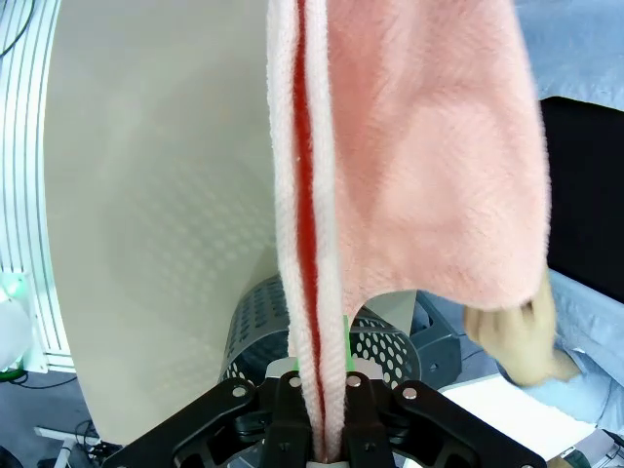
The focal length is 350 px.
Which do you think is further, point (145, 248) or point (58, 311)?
point (58, 311)

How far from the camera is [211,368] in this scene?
0.528 meters

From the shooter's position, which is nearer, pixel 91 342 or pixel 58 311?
pixel 91 342

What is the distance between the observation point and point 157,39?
0.393 m

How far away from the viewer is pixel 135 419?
20.52 inches

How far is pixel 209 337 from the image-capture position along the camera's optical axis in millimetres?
515

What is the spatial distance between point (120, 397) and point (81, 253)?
261 millimetres

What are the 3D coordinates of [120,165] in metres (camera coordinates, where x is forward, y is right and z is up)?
(0.426, -0.265, 0.103)

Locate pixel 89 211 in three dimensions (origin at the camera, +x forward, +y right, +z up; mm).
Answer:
(429, -319, 42)

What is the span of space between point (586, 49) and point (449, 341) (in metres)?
1.159

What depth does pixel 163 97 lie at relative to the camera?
1.367 feet

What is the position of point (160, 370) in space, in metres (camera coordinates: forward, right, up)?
(0.510, -0.250, -0.212)

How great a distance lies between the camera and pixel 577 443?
1.043 meters

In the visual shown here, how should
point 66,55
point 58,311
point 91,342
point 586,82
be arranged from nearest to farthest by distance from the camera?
point 586,82
point 66,55
point 91,342
point 58,311

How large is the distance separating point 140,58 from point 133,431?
2.052 ft

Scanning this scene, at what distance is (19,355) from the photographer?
0.524m

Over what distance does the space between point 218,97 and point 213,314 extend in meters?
0.313

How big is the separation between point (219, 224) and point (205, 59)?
23.0 cm

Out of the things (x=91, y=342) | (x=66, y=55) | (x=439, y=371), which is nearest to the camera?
(x=66, y=55)

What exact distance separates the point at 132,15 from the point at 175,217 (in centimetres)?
30.3

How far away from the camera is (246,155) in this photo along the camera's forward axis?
463mm

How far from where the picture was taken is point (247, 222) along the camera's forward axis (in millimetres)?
486

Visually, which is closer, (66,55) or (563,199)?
(563,199)
